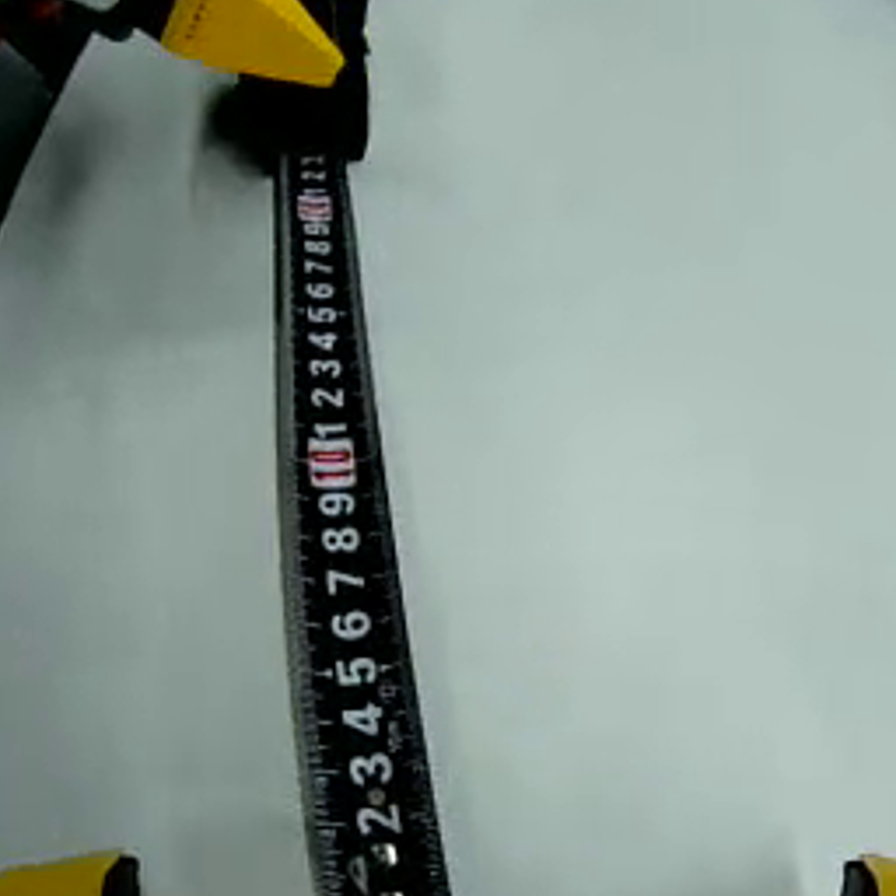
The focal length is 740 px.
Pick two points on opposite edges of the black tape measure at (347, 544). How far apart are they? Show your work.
Real size ≈ 2.3 cm
Edge pixels: (289, 553), (393, 538)
Apparent size = sqrt((393 - 289)^2 + (553 - 538)^2) = 105 px
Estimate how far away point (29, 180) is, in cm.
25.0
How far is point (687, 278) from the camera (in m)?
0.213
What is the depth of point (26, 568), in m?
0.165
